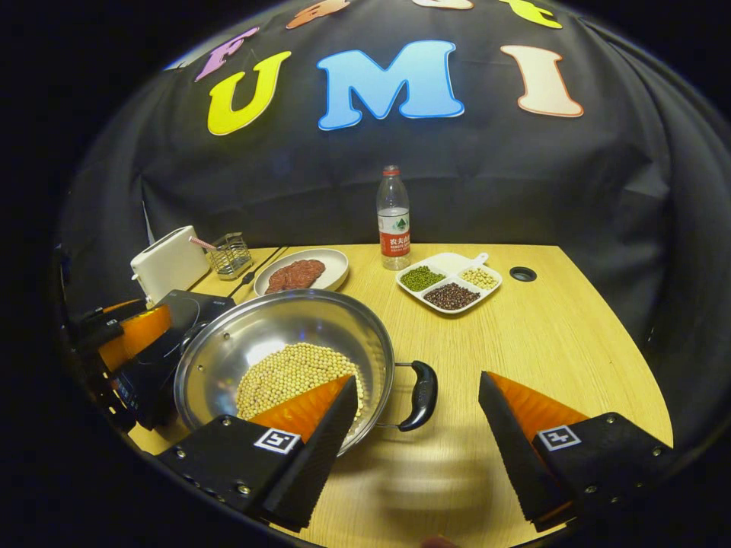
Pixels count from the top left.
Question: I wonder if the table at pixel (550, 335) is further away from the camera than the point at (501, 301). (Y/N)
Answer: N.

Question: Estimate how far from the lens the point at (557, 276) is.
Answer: Relative to the camera, the point at (557, 276) sits at a depth of 0.367 metres.

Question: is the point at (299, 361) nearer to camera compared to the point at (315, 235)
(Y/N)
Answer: Y.

